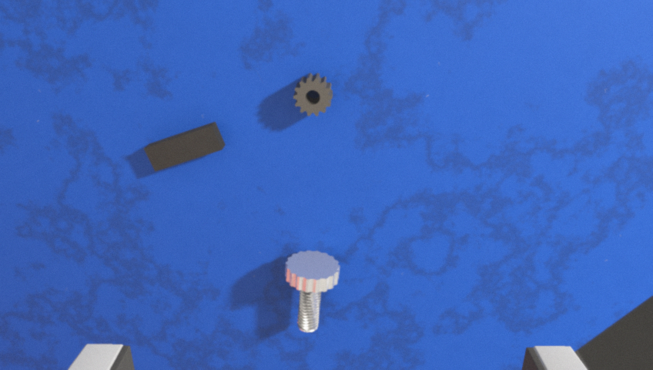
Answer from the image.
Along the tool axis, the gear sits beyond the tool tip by 29 cm.
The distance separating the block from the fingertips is 32 cm.
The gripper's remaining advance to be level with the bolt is 26 cm.
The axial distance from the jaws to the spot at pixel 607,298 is 30 cm.
